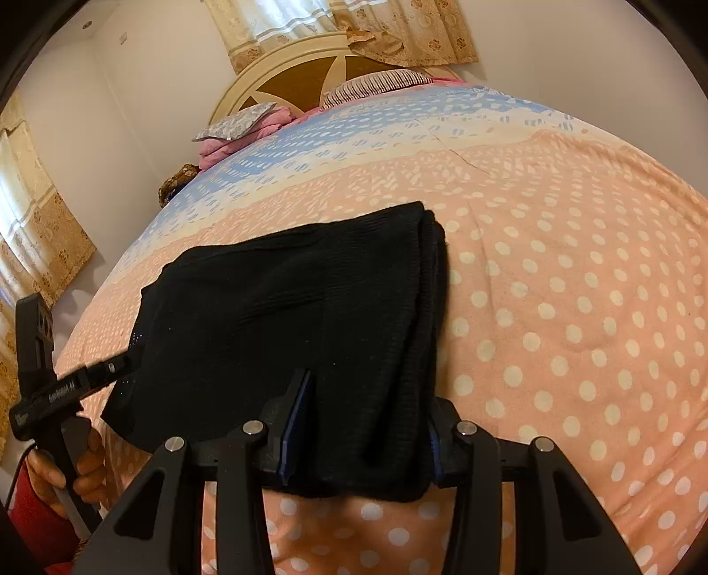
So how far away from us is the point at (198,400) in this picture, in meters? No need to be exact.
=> 0.12 m
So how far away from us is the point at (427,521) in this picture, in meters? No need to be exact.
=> 0.08 m
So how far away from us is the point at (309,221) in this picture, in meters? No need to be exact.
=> 0.24 m
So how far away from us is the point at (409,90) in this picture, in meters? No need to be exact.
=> 0.91 m
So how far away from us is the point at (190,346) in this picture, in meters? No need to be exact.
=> 0.13 m
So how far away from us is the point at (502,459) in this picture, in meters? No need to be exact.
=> 0.06 m
